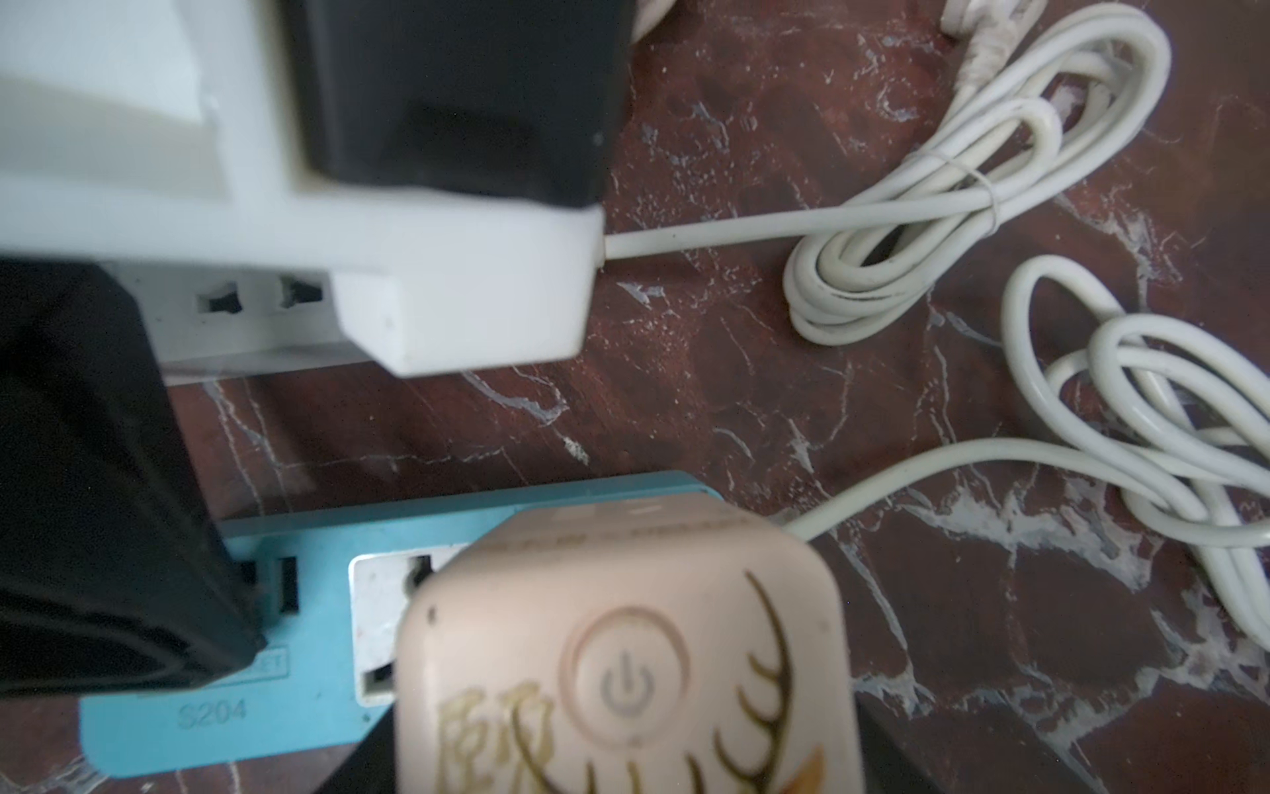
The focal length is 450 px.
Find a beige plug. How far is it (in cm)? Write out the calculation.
Location: (624, 643)
Edge pixels: (397, 644), (845, 644)
Span in pixels = 845 − 397 = 448 px
Actual span ≈ 5.4 cm
Distance from the camera = focal length × actual span / span in pixels = 450 × 5.4 / 448 = 5.4 cm
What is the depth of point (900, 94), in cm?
18.1
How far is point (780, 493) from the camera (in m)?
0.162
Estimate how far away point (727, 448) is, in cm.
16.0
